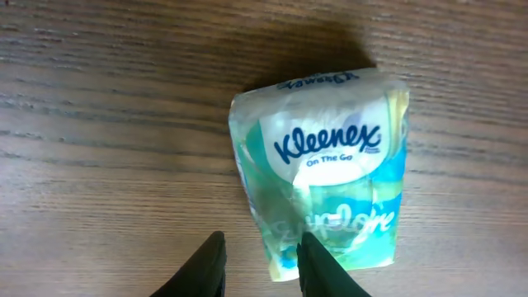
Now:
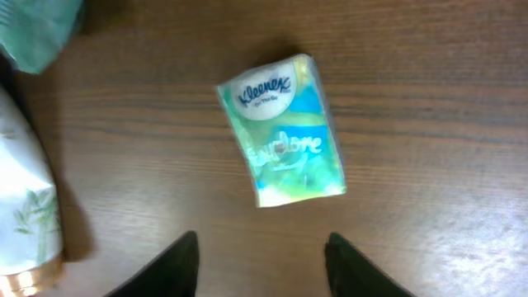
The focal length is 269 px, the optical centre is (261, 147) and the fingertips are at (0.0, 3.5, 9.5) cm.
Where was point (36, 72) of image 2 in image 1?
out of view
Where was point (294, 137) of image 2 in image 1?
[363, 214]
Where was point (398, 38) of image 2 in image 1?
[499, 62]
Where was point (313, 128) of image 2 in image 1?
[391, 201]
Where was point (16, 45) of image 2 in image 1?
out of view
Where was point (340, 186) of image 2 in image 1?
[390, 256]
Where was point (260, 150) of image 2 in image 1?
[298, 226]
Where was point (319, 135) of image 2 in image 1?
[393, 208]
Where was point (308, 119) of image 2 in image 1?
[392, 190]
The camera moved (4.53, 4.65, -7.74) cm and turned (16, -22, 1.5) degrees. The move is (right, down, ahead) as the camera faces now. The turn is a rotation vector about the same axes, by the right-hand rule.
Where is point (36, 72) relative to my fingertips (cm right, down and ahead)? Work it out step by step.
Match in image 1: out of view, so can't triangulate
Depth ≈ 16.6 cm
Right of the camera ≈ -14.1 cm
Down from the camera ≈ -4.7 cm
Offset = (right, down, depth) - fingertips = (-14.1, -4.7, 16.6) - (0.0, 3.5, 9.5) = (-14.1, -8.2, 7.1) cm
If I closed now, would that point be between the fingertips? no
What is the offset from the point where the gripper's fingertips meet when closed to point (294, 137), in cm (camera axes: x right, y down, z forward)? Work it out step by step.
Match in image 1: (363, 214)
Lens distortion: small
Without the rotation = (363, 214) rotated by (-16, 22, -1.5) degrees = (544, 334)
Parallax in x = 544 - 294 = 250 px
Pixels from centre = 544 - 261 = 283 px
Depth = (focal length · move right - pixels from centre · move ahead) / parallax = (269 · 4.53 - 283 · (-7.74)) / 250 = (1218.57 - (-2190.42)) / 250 = 3408.99 / 250 = 13.6 cm
Right of the camera = (x - centre x) · depth / focal length = (294 - 261) · 13.6 / 269 = 1.7 cm
Down from the camera = (y - centre y) · depth / focal length = (137 - 147) · 13.6 / 269 = -0.5 cm
Offset = (right, down, depth) - fingertips = (1.7, -0.5, 13.6) - (0.0, 3.5, 9.5) = (1.7, -4.0, 4.1) cm
If I closed now, would that point be between the fingertips? no
